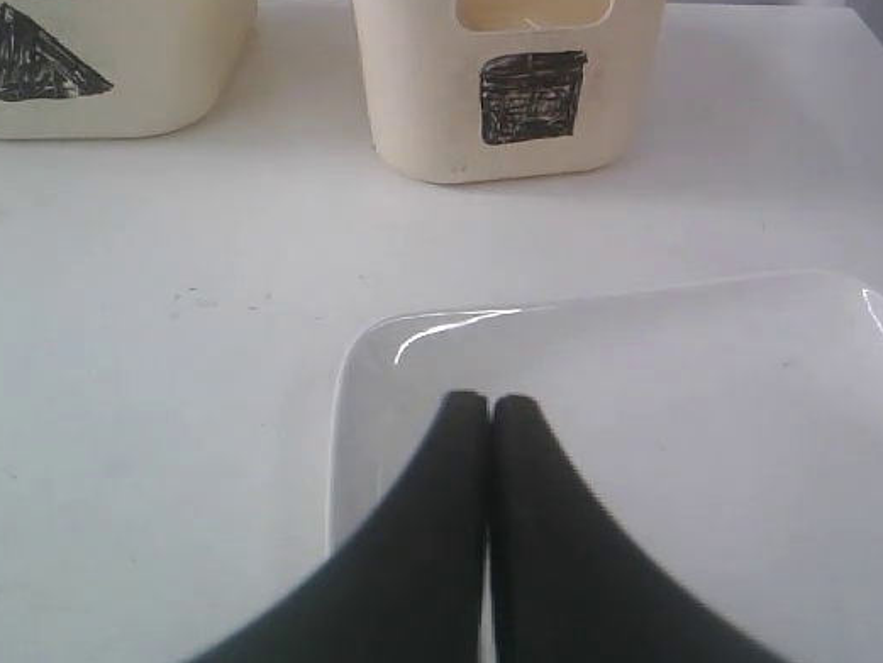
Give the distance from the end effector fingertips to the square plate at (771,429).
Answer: The Euclidean distance from the gripper fingertips to the square plate at (771,429) is 9.7 inches.
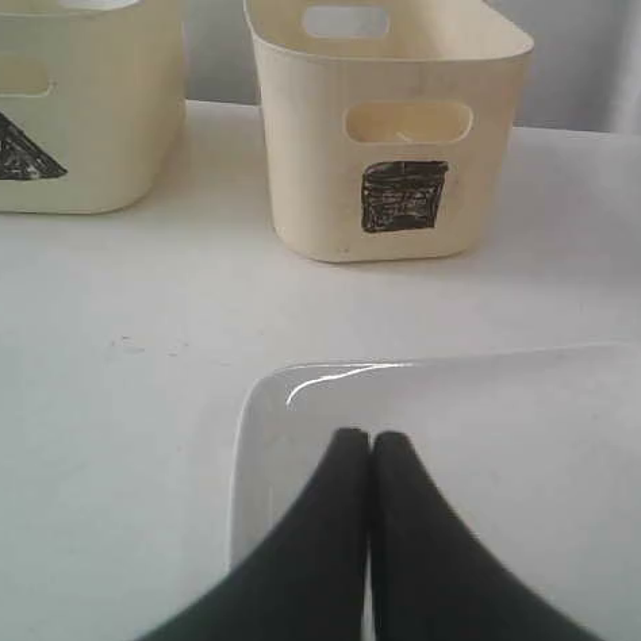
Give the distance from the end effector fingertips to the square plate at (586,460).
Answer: The Euclidean distance from the gripper fingertips to the square plate at (586,460) is 9.9 inches.
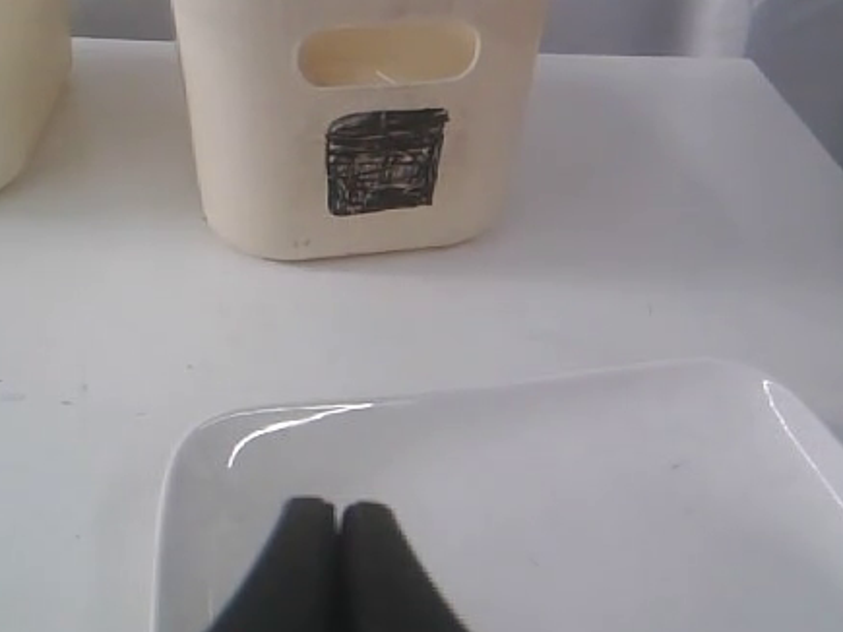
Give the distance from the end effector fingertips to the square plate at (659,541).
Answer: The Euclidean distance from the gripper fingertips to the square plate at (659,541) is 9.7 inches.
